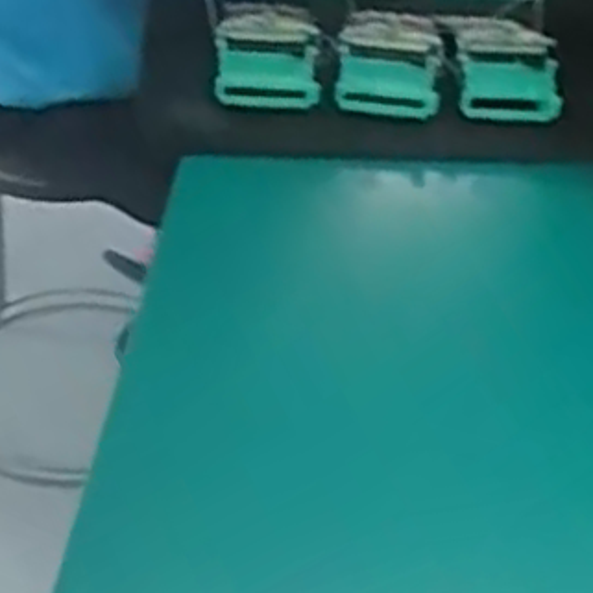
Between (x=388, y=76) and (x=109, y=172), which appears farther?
(x=109, y=172)

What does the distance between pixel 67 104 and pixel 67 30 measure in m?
0.084

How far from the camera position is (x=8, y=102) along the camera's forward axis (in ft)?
4.147

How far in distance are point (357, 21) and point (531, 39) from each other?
0.433 feet

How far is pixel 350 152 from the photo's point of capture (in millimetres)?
896

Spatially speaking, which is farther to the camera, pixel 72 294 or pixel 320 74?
pixel 72 294

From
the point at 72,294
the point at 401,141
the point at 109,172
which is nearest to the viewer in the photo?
the point at 401,141

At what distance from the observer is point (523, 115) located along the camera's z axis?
0.898m

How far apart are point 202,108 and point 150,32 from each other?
0.166 metres

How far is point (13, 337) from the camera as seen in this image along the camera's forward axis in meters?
1.937

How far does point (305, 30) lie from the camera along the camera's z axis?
35.33 inches

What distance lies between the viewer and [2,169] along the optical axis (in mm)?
1364

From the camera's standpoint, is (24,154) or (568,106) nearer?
(568,106)

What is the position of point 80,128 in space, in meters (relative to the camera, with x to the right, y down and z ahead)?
(-0.221, -0.172, 1.243)

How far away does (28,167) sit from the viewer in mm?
1338

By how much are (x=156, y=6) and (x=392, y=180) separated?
28.9 cm

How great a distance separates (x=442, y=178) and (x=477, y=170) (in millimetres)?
27

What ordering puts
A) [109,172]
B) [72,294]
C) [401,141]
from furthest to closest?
[72,294] → [109,172] → [401,141]

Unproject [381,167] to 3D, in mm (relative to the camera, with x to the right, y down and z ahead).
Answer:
(61, -93, 873)

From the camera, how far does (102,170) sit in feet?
4.167

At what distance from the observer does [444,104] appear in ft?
2.912

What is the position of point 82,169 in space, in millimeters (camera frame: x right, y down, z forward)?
(-226, -135, 1288)
